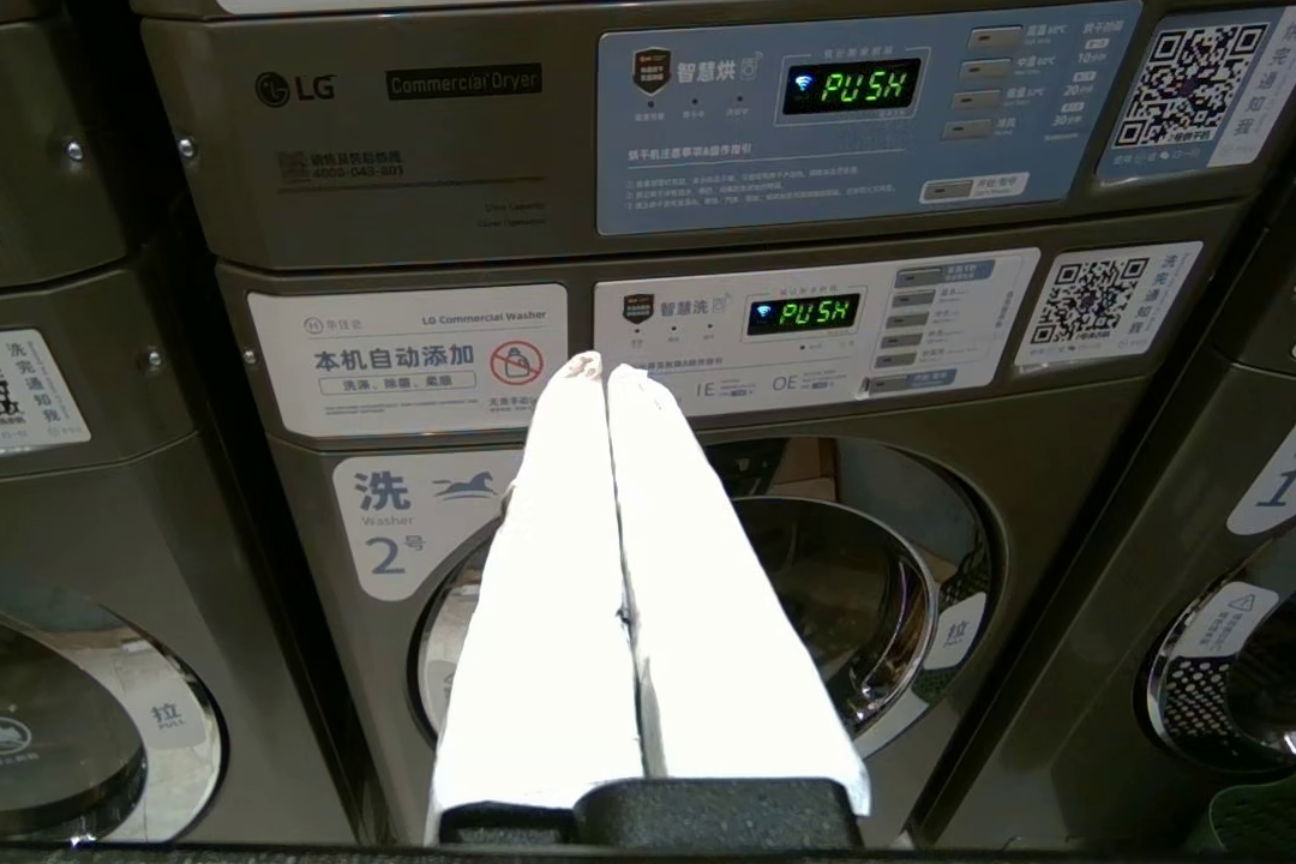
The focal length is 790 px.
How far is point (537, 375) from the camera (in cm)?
49.3
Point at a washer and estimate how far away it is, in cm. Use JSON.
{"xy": [1141, 718], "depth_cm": 80.6}
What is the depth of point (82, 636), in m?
0.631
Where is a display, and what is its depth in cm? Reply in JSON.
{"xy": [864, 85], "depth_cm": 40.2}
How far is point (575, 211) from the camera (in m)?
0.427
